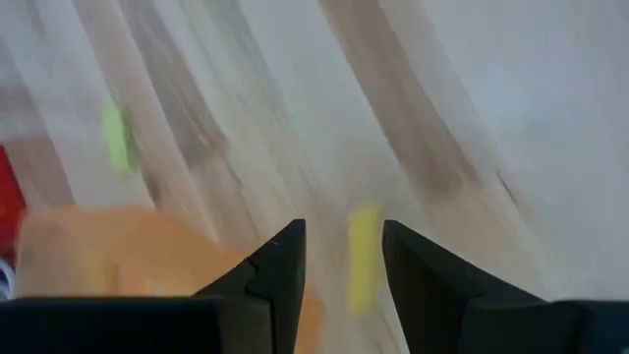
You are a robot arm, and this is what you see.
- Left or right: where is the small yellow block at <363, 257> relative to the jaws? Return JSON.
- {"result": "right"}
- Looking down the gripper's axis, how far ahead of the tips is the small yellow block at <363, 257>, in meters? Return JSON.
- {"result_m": 0.049}
